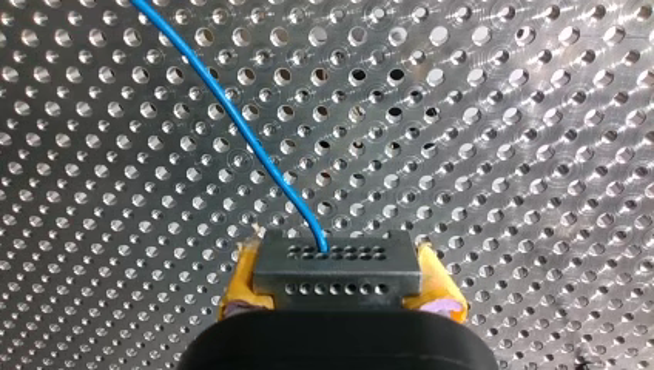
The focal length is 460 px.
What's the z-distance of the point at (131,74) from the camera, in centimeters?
roughly 25.9 cm
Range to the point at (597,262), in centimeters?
roughly 27.8 cm
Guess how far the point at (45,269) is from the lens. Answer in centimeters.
roughly 34.0 cm
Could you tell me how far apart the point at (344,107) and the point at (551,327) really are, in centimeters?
roughly 19.9 cm
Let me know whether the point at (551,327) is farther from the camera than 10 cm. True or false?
true
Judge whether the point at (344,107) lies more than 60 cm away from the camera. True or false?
false
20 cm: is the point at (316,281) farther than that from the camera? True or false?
false
